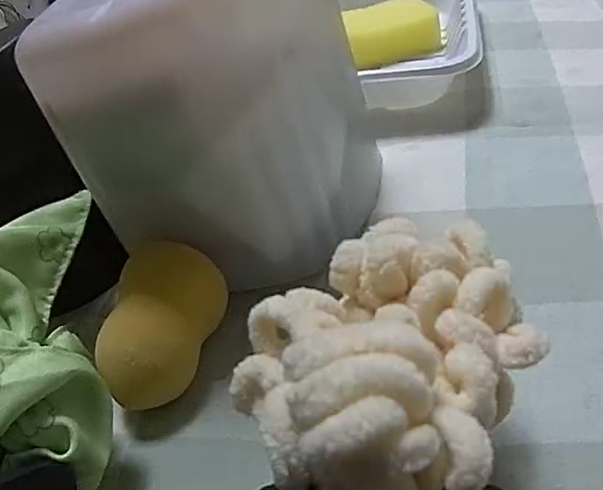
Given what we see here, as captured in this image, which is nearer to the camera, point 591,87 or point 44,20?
point 44,20

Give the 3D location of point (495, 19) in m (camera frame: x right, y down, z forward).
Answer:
(0.134, -0.166, 0.370)

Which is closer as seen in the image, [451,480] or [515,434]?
[451,480]

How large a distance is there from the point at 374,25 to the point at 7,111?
224mm

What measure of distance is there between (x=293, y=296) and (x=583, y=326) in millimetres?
105

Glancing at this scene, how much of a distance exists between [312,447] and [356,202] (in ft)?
0.463

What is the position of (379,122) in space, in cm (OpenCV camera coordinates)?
(3.9, -6.4, 28.8)

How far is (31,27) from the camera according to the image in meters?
0.165

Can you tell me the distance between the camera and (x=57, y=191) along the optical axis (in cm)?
21.6

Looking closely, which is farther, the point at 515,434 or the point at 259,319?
the point at 515,434

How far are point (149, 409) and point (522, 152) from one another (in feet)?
0.623

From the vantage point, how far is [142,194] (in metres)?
0.186

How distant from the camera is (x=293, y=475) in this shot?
0.092 meters

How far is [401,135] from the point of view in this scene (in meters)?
0.275

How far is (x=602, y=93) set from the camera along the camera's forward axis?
0.876ft

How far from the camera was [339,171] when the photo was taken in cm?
20.2

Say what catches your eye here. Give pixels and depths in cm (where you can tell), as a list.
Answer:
- white tray [431, 59]
- yellow peanut-shaped sponge [160, 338]: 17.2 cm

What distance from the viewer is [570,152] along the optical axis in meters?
0.234
